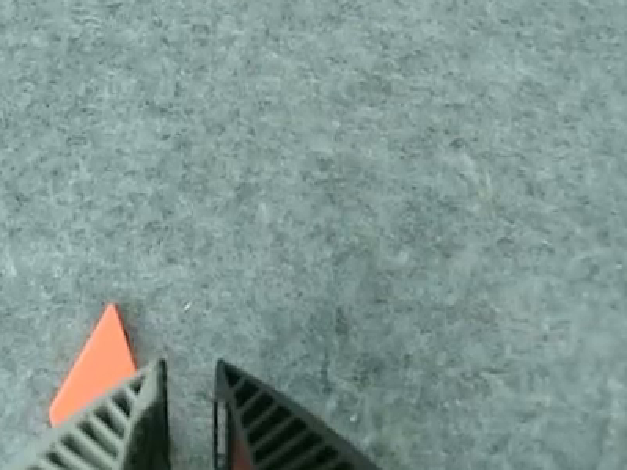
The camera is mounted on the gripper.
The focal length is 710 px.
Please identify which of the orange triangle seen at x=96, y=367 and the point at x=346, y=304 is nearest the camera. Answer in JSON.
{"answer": "orange triangle seen at x=96, y=367"}
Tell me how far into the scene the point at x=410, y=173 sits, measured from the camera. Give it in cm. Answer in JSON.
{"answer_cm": 24.4}
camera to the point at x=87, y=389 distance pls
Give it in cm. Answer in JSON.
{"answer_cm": 17.9}
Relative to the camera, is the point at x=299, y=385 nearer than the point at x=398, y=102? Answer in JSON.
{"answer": true}
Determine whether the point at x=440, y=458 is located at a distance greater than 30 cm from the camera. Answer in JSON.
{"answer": false}
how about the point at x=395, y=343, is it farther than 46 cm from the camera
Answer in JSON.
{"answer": false}
